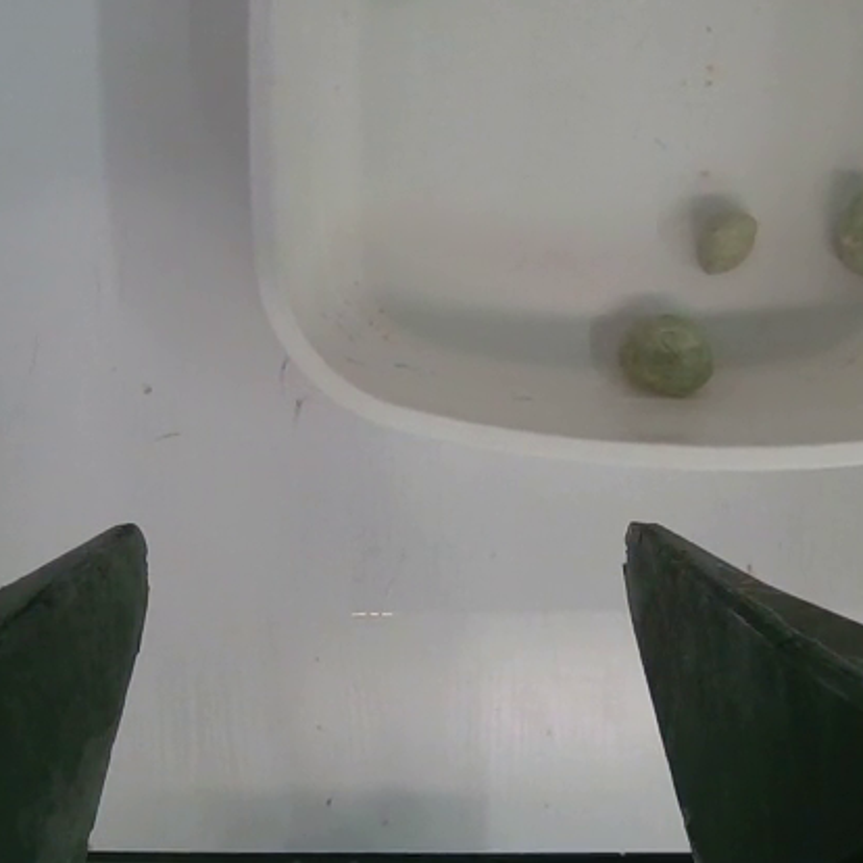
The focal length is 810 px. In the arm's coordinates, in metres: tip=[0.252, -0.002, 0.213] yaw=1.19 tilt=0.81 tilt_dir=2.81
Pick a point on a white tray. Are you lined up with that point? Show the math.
White tray: at (495, 138)
Going straight down, the gripper lands at: (418, 454)
Offset right in the picture ≈ 0.033 m
Offset up in the picture ≈ 0.131 m
Picture right, in the arm's axes = (cos(yaw), sin(yaw)) = (cos(1.19), sin(1.19)) = (0.372, 0.928)
Picture up, in the arm's axes = (-sin(yaw), cos(yaw)) = (-0.928, 0.372)
Move = offset right × picture right + offset up × picture up = 0.033 × (0.372, 0.928) + 0.131 × (-0.928, 0.372) = (-0.109, 0.079) m
New position = tip + move = (0.252, -0.002) + (-0.109, 0.079) = (0.143, 0.077) m
Length of the move = √((-0.109)² + 0.079²) = 0.135 m
Lined up (within 0.02 m)? 0.135 ≥ 0.02, so no
